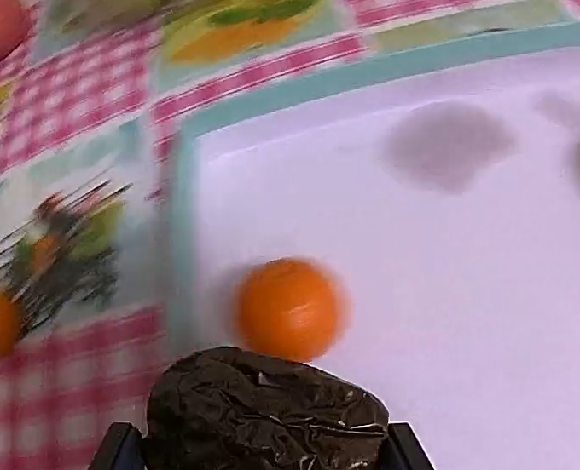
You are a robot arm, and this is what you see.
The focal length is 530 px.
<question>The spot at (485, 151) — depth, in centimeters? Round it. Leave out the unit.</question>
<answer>21</answer>
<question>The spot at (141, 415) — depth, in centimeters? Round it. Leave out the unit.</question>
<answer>20</answer>
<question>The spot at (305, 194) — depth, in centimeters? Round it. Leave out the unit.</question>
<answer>23</answer>
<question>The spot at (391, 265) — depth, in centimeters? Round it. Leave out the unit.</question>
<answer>20</answer>
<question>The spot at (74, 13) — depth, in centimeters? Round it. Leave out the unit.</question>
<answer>40</answer>
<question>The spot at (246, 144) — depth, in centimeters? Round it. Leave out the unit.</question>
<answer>25</answer>
